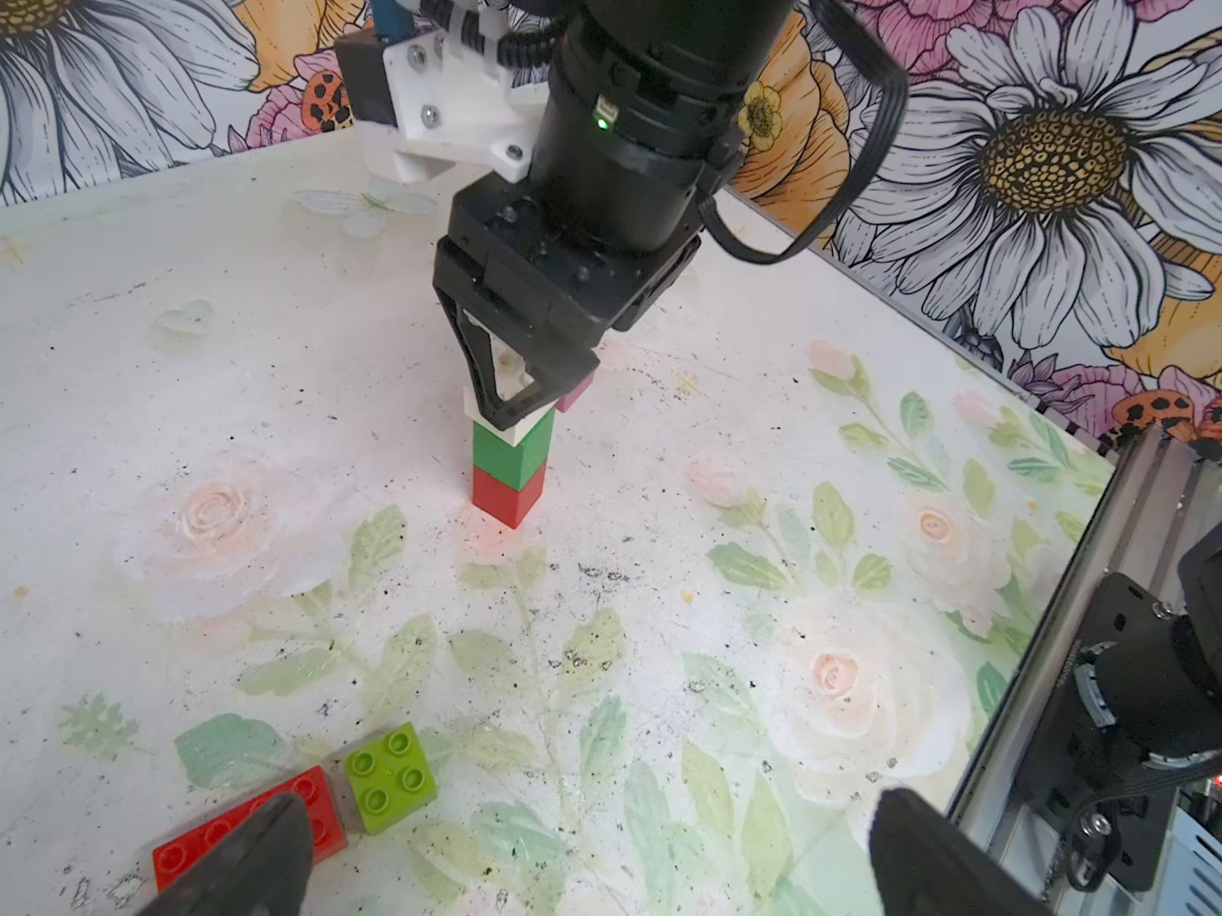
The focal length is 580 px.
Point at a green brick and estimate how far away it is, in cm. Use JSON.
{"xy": [389, 772], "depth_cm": 25.1}
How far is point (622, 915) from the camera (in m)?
0.254
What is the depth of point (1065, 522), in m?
0.437
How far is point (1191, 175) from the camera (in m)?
0.445
